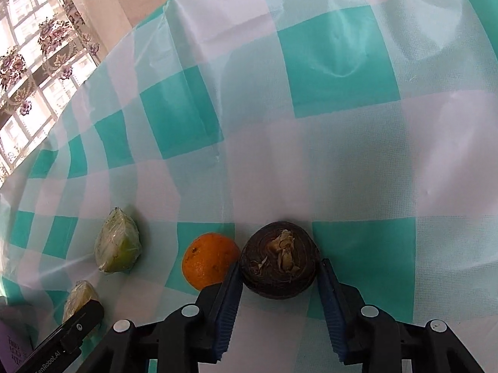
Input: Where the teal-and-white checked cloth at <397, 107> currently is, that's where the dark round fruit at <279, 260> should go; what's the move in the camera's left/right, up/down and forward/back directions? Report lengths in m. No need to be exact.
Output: right by 0.06; up by 0.07; back by 0.01
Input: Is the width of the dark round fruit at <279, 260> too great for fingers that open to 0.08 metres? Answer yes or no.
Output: No.
